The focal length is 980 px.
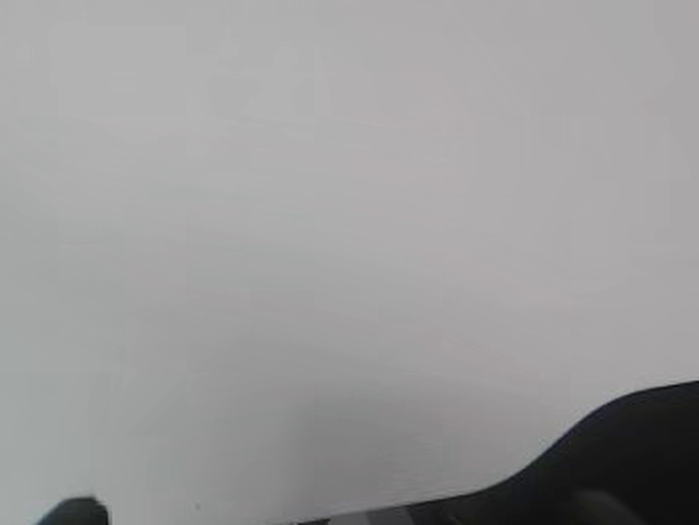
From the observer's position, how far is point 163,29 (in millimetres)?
299

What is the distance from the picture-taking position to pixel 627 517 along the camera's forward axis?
0.358 feet

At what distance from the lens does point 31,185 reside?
11.68 inches

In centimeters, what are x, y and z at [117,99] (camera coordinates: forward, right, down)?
(29.8, -7.0, -4.9)

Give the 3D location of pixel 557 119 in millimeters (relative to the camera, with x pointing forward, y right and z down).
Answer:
(316, 65, -45)

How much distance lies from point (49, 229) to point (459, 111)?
0.132 metres

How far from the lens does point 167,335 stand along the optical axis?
12.01 inches

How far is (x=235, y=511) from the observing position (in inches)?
12.26

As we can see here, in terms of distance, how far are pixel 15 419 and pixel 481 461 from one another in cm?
14.9

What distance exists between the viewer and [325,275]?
0.310m

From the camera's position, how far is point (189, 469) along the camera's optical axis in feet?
1.013

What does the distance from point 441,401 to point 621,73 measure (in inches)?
4.65

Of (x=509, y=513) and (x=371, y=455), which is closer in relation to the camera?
(x=371, y=455)

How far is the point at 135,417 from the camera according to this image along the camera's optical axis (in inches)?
12.03

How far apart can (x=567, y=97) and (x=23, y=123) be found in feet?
0.551

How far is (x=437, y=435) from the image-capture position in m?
0.318

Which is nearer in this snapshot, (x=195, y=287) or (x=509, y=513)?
(x=195, y=287)

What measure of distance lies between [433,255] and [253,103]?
0.242 feet

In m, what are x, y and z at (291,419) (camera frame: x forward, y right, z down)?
(0.312, -0.019, 0.050)

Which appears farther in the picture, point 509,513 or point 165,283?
point 509,513

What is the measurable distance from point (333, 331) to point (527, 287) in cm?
6.4
